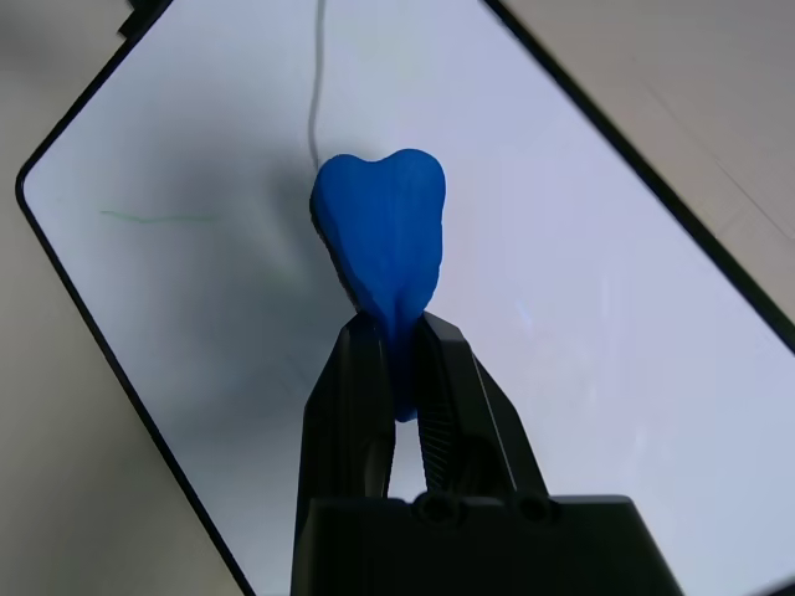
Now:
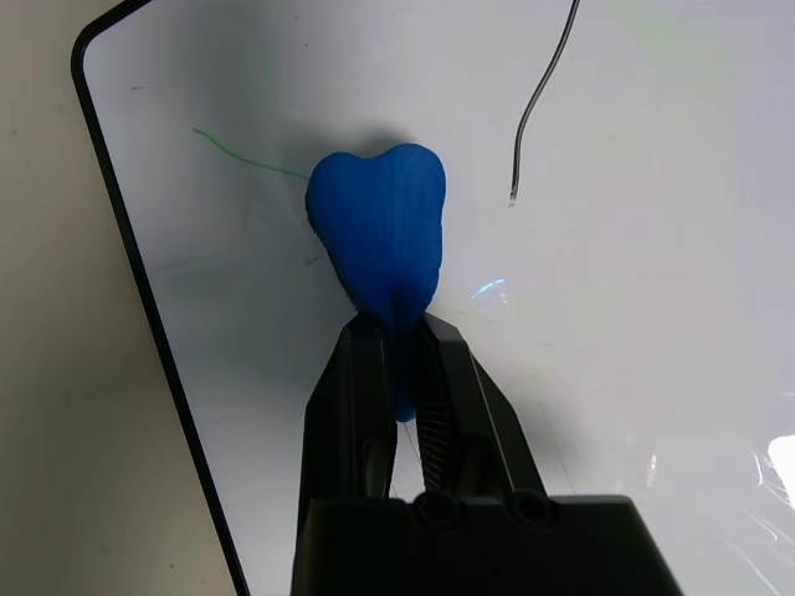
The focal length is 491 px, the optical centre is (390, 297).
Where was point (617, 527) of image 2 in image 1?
on the gripper
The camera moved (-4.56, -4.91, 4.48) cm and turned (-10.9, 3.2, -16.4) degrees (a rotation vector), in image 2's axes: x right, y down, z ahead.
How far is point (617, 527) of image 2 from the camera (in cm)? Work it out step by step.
Same point in image 1: it moves with the camera, so can't triangulate
Depth by eye ≈ 6.8 cm
